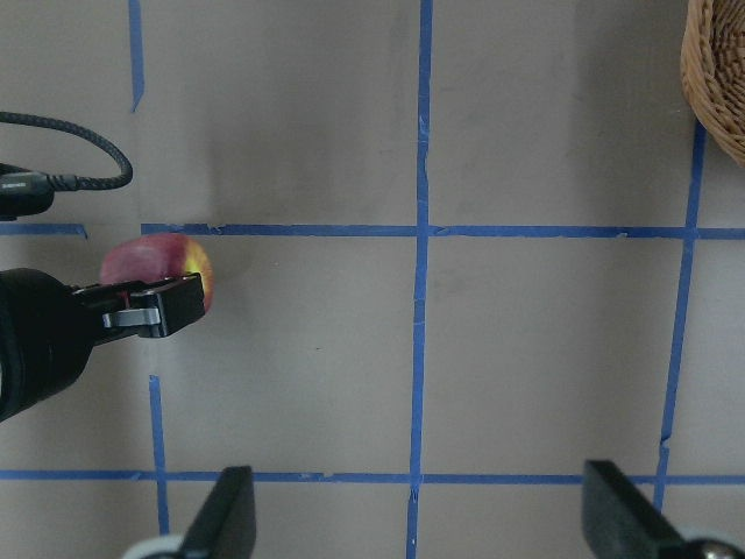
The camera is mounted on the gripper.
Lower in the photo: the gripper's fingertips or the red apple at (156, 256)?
the gripper's fingertips
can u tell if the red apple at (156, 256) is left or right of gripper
left
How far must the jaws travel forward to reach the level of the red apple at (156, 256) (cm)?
26 cm
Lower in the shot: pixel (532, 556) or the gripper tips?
pixel (532, 556)
